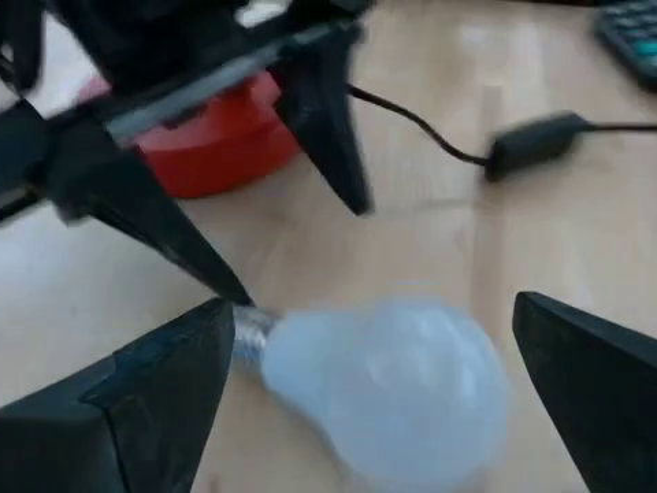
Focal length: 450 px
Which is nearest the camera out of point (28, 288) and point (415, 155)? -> point (28, 288)
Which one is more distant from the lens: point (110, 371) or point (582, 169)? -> point (582, 169)
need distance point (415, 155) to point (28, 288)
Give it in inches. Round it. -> 8 inches
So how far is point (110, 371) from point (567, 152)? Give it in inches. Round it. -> 10 inches
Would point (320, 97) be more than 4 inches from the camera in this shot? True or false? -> true
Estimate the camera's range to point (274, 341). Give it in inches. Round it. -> 6 inches
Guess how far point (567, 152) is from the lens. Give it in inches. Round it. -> 10 inches
